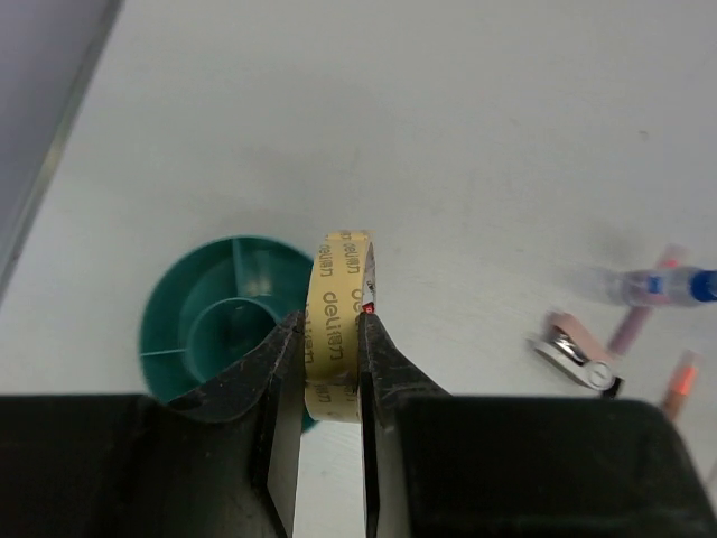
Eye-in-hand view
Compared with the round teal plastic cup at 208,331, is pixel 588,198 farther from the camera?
yes
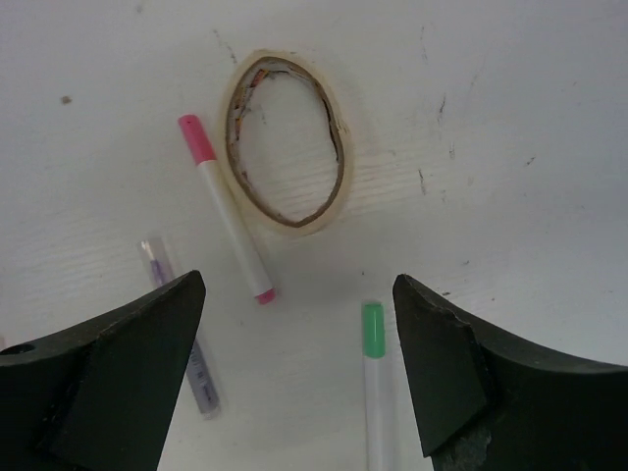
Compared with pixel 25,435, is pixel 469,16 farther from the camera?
yes
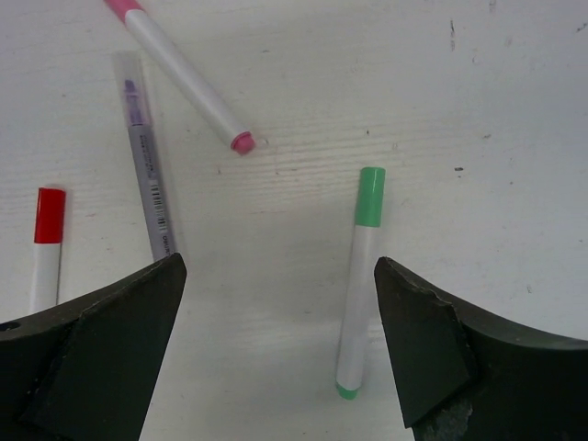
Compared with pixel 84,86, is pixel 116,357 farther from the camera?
no
